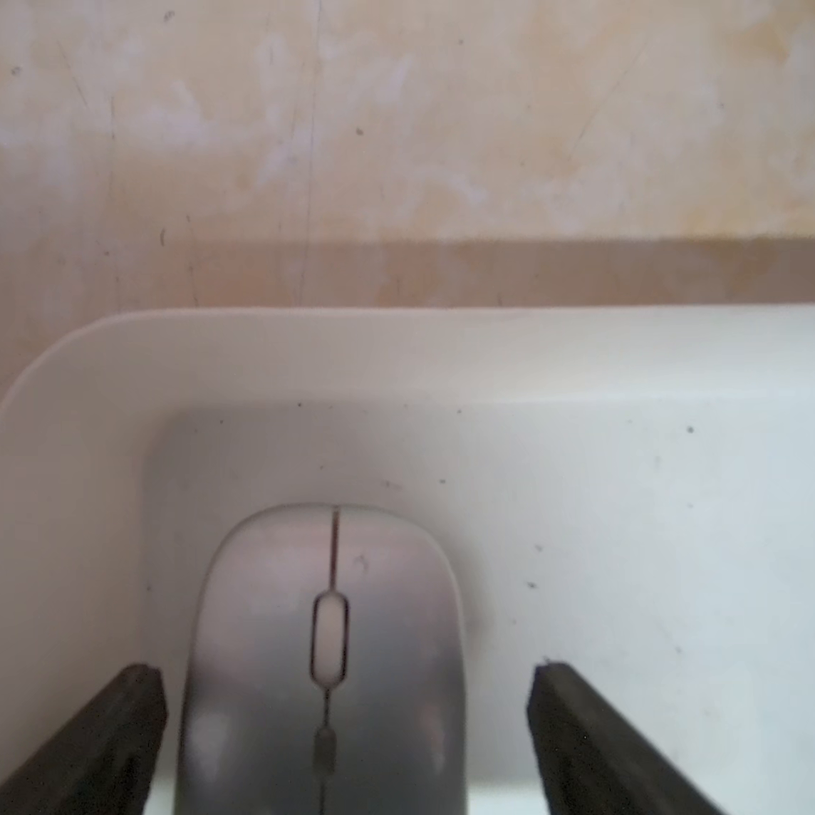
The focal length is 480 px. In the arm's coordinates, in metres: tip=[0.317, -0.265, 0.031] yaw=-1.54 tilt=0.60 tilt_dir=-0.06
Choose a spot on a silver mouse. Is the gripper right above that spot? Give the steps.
Silver mouse: at (318, 564)
Going straight down, the gripper lands at: (340, 693)
Offset right in the image ≈ -0.004 m
Offset up in the image ≈ 0.024 m
Image right, in the arm's axes = (cos(yaw), sin(yaw)) = (cos(-1.54), sin(-1.54)) = (0.031, -1.000)
Image up, in the arm's axes = (-sin(yaw), cos(yaw)) = (1.000, 0.031)
Move = offset right × image right + offset up × image up = -0.004 × (0.031, -1.000) + 0.024 × (1.000, 0.031) = (0.024, 0.005) m
New position = tip + move = (0.317, -0.265) + (0.024, 0.005) = (0.341, -0.260) m
Distance to move = √(0.024² + 0.005²) = 0.025 m
Lined up (within 0.02 m)? 0.025 ≥ 0.02, so no
